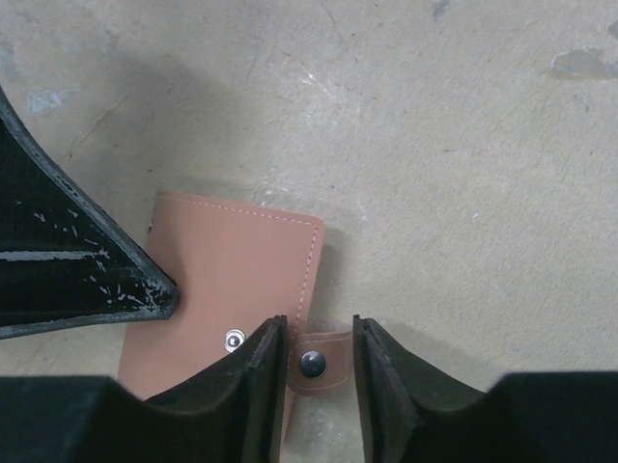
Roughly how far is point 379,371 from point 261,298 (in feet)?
0.254

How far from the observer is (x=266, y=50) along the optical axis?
0.193m

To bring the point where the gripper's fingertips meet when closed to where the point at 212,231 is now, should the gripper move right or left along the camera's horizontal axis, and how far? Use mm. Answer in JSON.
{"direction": "left", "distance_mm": 42}

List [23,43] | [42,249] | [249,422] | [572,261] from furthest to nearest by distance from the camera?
1. [23,43]
2. [572,261]
3. [42,249]
4. [249,422]

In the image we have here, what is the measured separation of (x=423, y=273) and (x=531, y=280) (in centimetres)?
4.3

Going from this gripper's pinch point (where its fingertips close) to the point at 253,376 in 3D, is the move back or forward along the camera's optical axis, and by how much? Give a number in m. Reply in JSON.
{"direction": "back", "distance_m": 0.056}

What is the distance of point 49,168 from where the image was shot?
12.5 cm

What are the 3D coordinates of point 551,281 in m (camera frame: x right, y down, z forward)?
(0.096, 0.020, 0.161)

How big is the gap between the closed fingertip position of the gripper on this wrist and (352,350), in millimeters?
16

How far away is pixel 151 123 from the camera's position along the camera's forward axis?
20.0 cm

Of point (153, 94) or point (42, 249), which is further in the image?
point (153, 94)

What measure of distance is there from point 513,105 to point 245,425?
0.163 m

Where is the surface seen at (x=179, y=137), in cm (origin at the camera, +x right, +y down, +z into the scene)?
(-6.0, -4.4, 19.7)

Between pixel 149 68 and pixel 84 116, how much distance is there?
0.039 metres

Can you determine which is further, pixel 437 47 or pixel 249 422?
pixel 437 47

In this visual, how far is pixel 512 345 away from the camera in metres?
0.162

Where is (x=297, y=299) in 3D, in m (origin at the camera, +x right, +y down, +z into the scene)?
(-0.004, 0.026, 0.158)

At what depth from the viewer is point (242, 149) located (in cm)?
19.1

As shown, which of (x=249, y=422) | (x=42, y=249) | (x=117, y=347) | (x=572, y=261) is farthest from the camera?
(x=117, y=347)

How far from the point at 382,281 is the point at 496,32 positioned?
0.116 meters

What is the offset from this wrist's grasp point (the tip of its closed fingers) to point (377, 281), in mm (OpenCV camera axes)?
(24, -17, 28)

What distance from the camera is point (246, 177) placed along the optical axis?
189 millimetres

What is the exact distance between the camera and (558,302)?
16.0 centimetres

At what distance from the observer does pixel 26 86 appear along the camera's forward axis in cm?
21.5

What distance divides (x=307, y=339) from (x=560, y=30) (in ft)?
0.536

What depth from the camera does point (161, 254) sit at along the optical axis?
0.571ft
